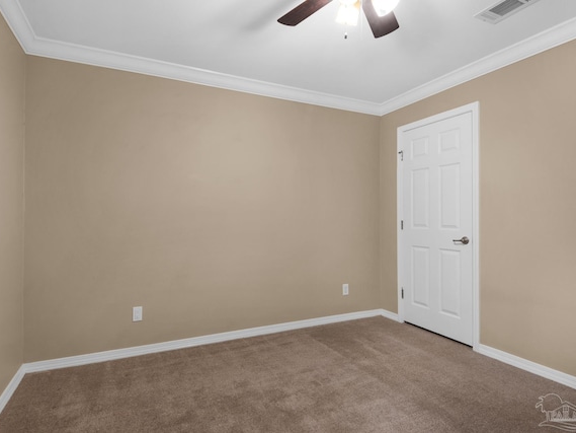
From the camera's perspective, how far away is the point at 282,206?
11.8 ft

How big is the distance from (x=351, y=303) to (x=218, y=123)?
251 centimetres

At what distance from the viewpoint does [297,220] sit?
12.1 feet

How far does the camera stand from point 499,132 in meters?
2.94

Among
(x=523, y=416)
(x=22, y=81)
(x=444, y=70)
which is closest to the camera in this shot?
(x=523, y=416)

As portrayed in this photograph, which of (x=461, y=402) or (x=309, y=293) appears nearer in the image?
(x=461, y=402)

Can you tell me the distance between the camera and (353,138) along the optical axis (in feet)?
13.3

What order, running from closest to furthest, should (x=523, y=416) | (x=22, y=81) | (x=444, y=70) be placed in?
1. (x=523, y=416)
2. (x=22, y=81)
3. (x=444, y=70)

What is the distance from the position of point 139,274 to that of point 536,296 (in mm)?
3214

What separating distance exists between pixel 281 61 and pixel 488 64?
1.77 metres

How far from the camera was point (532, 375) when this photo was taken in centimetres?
263

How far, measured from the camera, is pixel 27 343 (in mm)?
2525

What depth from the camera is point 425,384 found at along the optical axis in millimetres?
2452

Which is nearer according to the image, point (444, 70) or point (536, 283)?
point (536, 283)

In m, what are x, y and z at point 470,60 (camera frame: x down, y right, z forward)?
(-1.36, 1.59, 3.02)

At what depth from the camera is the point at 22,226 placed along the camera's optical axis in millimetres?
2501

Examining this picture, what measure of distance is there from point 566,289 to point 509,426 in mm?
1121

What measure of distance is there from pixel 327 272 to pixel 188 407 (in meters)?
2.12

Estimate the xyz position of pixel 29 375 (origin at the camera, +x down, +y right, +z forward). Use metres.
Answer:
(1.19, -1.93, 2.48)

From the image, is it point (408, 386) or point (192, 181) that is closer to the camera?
point (408, 386)

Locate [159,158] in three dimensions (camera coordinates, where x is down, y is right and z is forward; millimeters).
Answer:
(-516, -1152, 3000)

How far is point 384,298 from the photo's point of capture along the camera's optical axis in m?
4.16

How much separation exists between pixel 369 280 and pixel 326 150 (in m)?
1.64
